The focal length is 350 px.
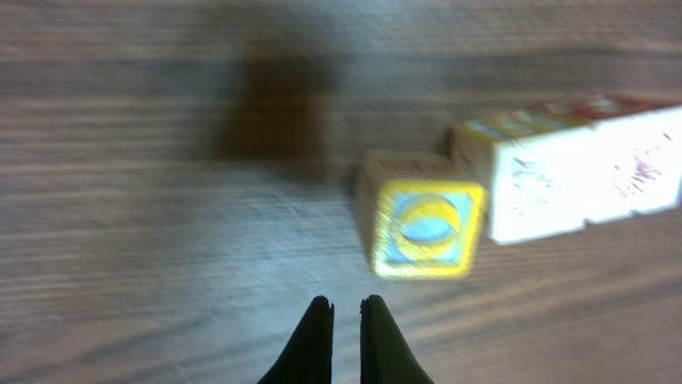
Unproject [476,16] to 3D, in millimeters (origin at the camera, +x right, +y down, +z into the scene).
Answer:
(42, -55, 106)

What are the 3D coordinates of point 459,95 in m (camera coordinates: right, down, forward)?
(0.039, -0.032, 0.115)

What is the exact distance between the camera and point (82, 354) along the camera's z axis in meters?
0.13

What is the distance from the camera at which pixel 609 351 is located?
17.3cm

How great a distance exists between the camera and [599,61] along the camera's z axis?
117mm

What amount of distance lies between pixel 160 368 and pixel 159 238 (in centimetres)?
6.1

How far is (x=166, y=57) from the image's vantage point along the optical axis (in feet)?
0.33

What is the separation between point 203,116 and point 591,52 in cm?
13.0

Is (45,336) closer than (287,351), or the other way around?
(287,351)

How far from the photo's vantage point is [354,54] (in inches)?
4.18

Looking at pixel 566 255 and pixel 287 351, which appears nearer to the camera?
pixel 287 351

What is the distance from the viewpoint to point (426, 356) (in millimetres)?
158

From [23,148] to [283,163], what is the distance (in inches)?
3.08

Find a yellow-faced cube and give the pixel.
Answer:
(421,229)

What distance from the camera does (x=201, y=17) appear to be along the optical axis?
97mm

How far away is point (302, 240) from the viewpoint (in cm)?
12.8

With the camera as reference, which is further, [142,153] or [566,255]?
[566,255]

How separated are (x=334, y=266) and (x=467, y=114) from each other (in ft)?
0.24
